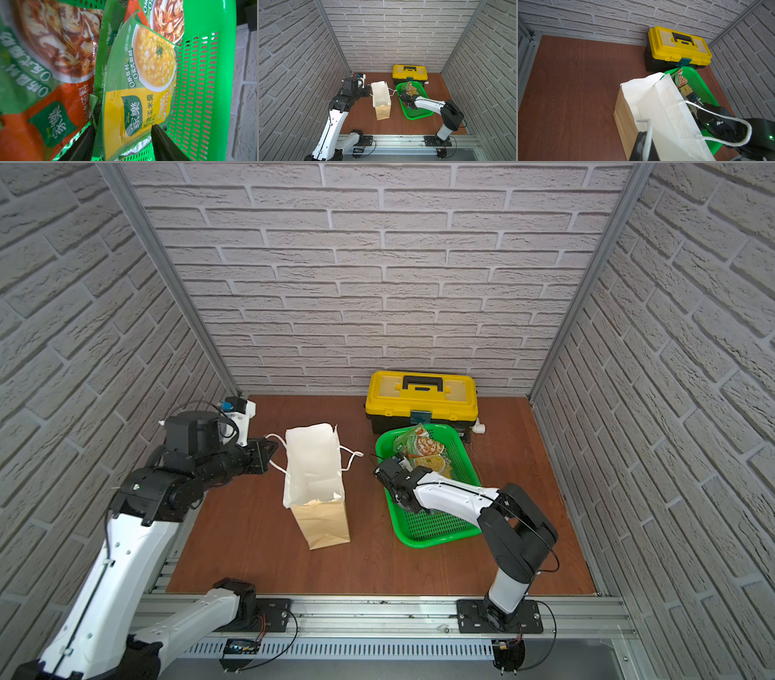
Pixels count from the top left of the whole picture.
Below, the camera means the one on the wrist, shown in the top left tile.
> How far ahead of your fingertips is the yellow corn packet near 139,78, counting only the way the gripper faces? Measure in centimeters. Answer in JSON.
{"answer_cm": 2.3}
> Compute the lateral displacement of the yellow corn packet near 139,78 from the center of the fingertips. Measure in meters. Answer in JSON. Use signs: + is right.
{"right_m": 0.014}
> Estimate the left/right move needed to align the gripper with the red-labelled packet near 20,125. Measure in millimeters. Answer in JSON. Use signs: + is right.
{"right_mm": -64}
